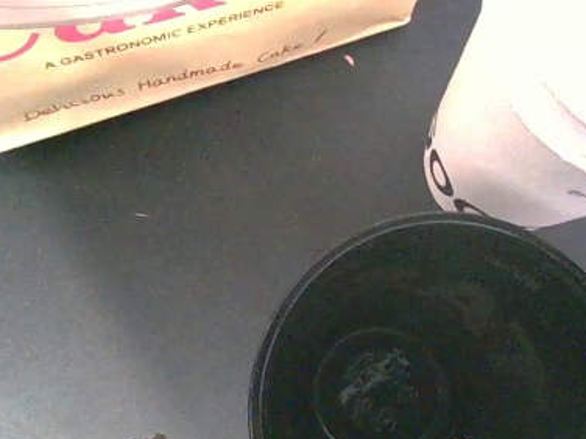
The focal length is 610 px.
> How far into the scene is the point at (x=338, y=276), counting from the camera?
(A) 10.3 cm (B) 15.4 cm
(B) 15.4 cm
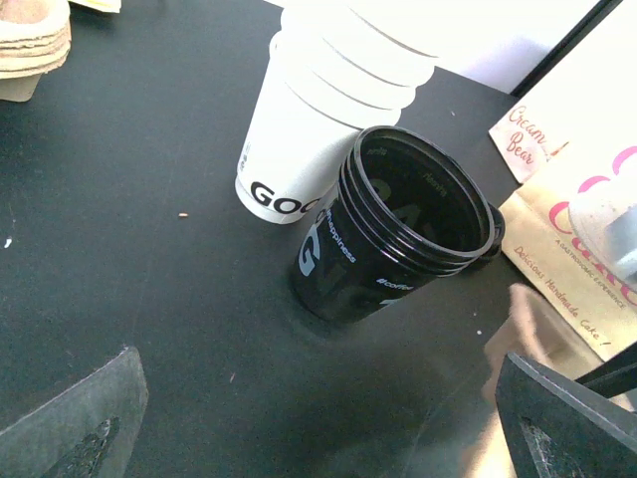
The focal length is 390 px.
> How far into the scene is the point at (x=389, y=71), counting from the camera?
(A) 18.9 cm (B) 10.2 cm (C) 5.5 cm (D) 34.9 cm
(A) 18.9 cm
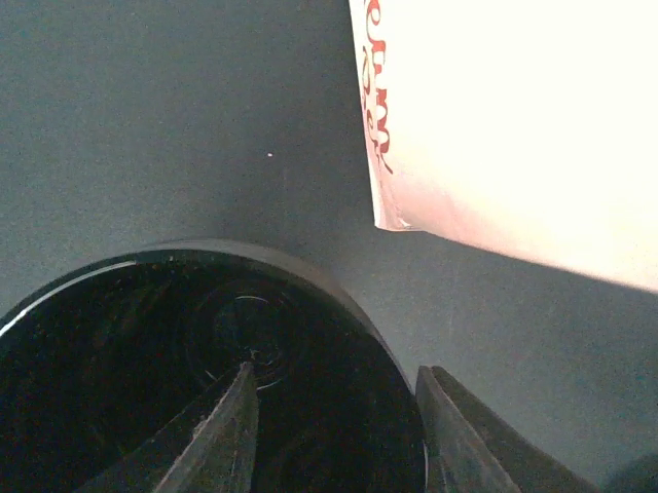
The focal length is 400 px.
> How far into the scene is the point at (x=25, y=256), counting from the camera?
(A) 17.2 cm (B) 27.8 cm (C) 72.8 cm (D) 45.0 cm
(A) 17.2 cm
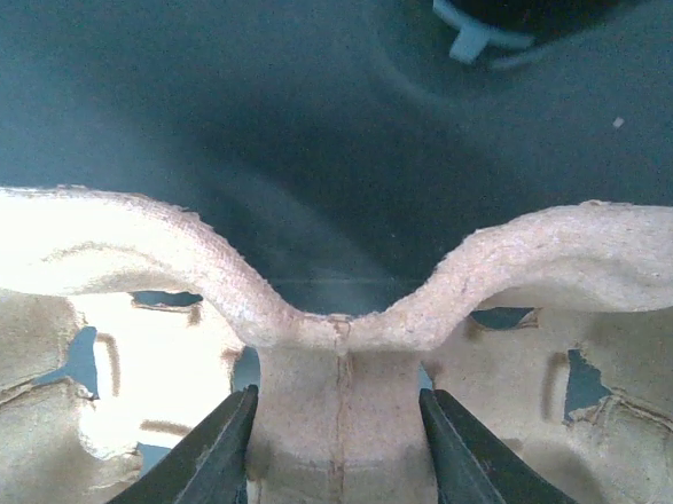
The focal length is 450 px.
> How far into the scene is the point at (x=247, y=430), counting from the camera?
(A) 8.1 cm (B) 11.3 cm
(A) 8.1 cm
